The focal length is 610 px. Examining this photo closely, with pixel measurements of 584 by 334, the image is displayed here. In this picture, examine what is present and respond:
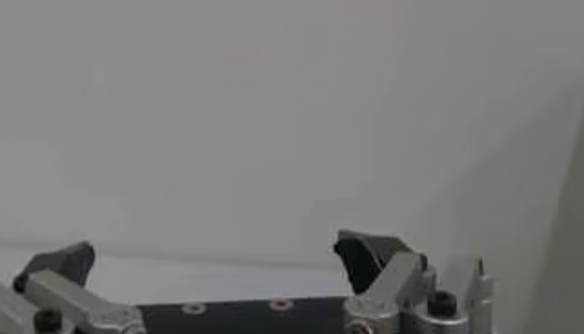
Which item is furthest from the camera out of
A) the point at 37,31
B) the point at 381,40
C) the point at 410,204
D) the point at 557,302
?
the point at 557,302

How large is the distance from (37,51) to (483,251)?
0.458m

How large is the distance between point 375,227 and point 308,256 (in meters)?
0.069

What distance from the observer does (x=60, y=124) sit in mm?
525

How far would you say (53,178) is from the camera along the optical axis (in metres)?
0.540

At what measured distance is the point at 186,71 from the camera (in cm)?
52.7

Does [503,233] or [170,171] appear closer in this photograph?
[170,171]

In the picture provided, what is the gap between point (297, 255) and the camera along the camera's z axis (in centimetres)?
59.7

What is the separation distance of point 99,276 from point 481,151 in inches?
14.35

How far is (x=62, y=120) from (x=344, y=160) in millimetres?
262

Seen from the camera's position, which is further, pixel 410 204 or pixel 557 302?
pixel 557 302

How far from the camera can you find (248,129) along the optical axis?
0.552 metres

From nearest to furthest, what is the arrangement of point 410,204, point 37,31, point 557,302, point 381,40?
point 37,31 → point 381,40 → point 410,204 → point 557,302

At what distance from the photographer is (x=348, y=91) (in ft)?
1.818

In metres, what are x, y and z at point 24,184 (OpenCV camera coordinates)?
(-0.251, 0.018, 0.537)

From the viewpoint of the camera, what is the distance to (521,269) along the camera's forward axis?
2.083ft

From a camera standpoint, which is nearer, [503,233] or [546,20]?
[546,20]

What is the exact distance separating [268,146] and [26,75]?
0.230 m

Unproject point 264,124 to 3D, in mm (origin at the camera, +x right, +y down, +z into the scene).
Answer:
(-27, -39, 553)

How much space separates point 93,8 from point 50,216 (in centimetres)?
20.3

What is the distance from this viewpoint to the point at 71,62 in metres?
0.510

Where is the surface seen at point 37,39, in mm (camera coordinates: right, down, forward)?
(-225, -113, 499)

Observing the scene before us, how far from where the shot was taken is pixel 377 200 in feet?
1.941
